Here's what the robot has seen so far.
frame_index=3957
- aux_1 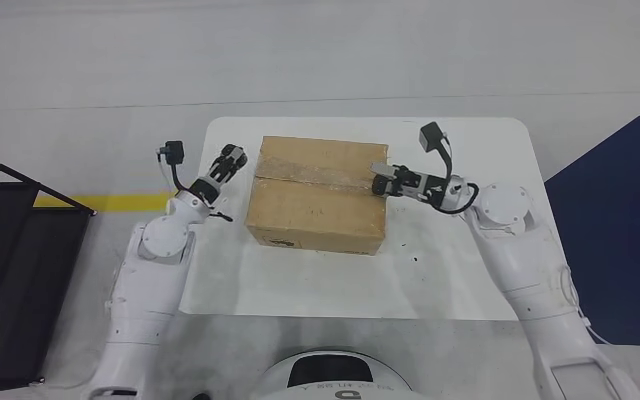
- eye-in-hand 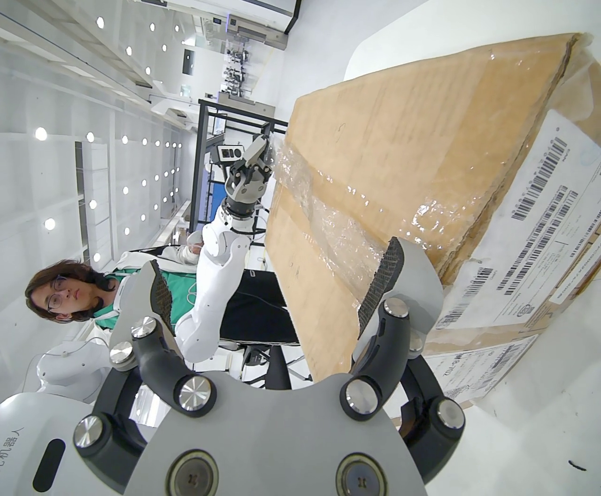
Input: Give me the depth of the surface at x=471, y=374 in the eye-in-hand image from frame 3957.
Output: 15.1 cm
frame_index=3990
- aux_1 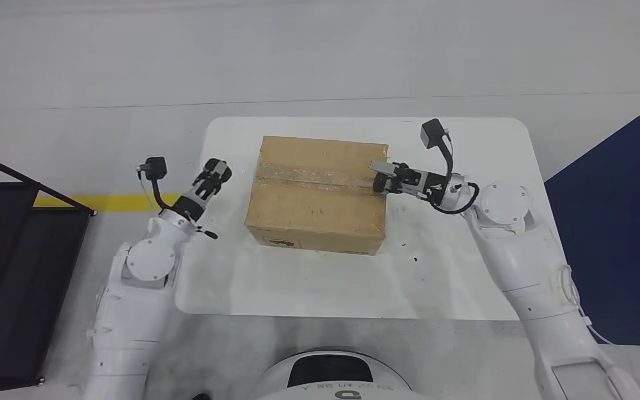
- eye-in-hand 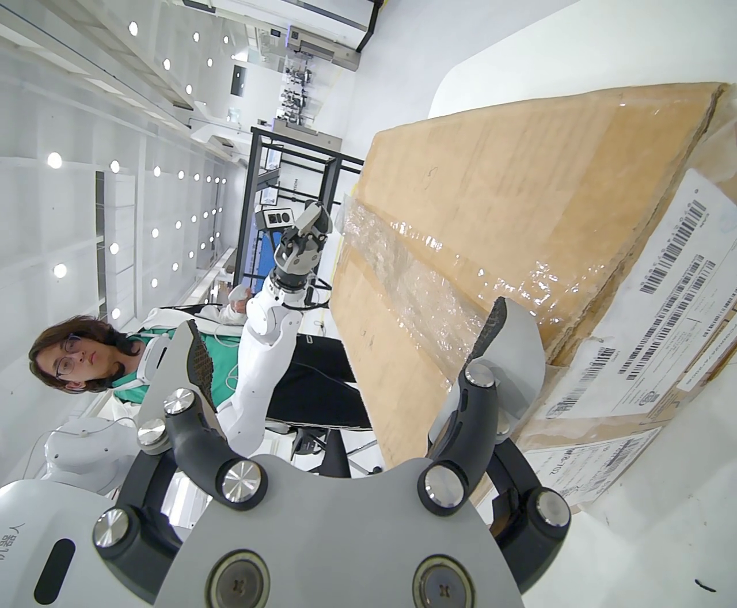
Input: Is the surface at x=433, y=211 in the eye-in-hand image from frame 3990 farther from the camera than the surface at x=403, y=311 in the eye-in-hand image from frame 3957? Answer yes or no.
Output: yes
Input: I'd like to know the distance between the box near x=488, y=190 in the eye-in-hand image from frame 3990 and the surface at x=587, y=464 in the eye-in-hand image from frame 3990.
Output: 17.0 cm
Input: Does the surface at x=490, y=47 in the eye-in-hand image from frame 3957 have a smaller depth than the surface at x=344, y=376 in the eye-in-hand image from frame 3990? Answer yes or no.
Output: yes
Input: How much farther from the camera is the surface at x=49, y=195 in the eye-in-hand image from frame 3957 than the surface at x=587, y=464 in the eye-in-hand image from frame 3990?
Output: 319.6 cm
